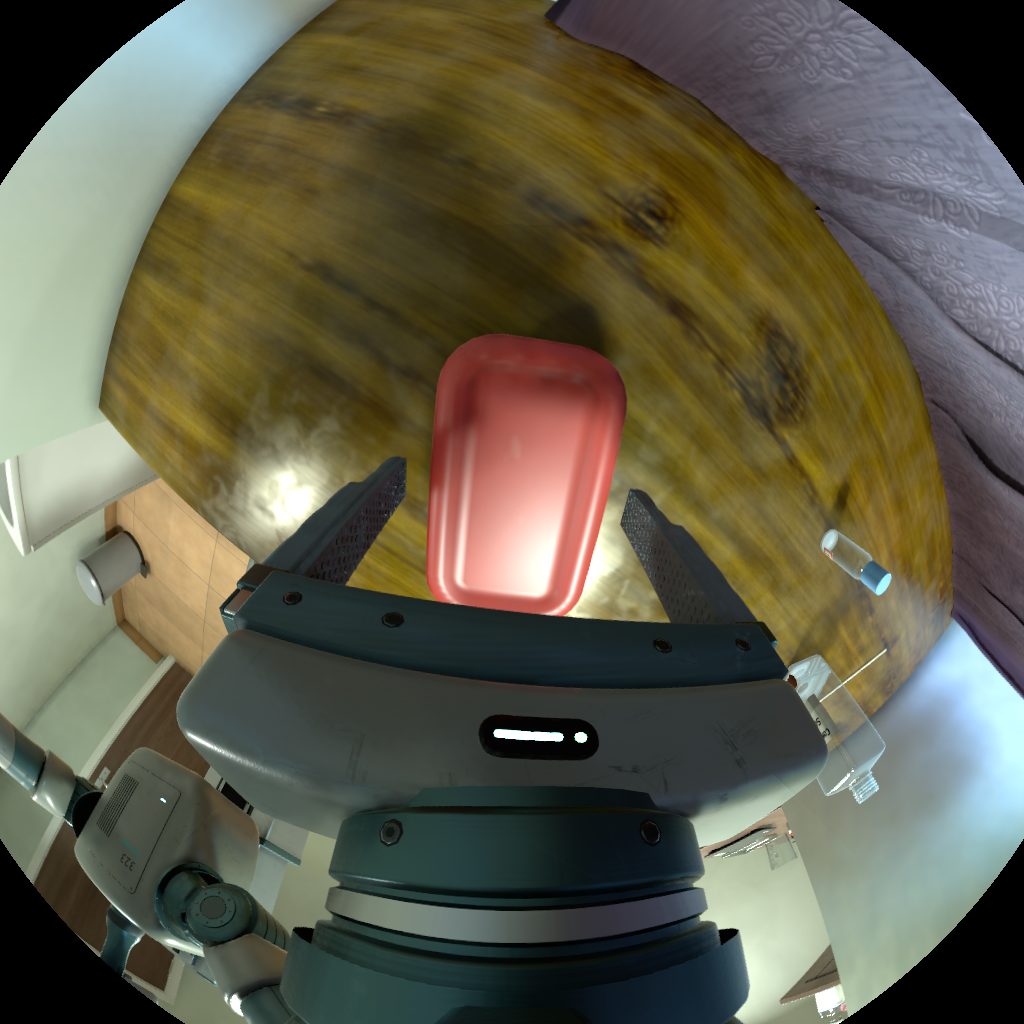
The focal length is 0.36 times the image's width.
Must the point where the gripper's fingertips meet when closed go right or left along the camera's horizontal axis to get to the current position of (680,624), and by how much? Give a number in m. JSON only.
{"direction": "right", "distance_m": 0.038}

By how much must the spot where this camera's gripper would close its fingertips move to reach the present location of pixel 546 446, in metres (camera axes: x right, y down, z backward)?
(0.015, -0.022, 0.020)

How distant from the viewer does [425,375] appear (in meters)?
0.23

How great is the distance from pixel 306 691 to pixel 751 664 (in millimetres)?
92

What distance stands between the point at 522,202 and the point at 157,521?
1921 millimetres

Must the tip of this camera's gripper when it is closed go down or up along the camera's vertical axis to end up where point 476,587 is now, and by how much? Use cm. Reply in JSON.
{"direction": "down", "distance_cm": 5.8}

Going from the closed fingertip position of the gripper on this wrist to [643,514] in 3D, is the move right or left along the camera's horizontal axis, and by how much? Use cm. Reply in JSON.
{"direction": "right", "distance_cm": 6.5}

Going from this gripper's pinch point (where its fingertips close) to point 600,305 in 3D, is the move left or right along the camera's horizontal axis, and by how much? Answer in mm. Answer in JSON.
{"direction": "right", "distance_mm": 56}

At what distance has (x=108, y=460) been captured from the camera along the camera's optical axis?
0.45m

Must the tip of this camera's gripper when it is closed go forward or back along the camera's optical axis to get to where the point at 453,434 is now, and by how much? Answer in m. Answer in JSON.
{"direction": "back", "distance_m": 0.026}

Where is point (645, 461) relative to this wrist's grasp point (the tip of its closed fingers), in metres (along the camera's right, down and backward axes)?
(0.095, -0.025, -0.048)

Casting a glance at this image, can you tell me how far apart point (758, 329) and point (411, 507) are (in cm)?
30.4

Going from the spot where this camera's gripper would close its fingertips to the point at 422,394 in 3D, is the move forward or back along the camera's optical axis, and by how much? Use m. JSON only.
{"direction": "forward", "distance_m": 0.031}

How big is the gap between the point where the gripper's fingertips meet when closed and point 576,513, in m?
0.04

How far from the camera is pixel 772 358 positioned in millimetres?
219

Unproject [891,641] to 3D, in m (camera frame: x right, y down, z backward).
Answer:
(0.666, 0.227, -0.362)

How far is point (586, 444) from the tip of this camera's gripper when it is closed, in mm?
48

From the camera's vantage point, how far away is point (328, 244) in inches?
7.54

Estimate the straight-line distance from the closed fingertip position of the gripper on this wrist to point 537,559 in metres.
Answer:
0.04

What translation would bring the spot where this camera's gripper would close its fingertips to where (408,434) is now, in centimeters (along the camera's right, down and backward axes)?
(-7.7, -4.3, -4.2)
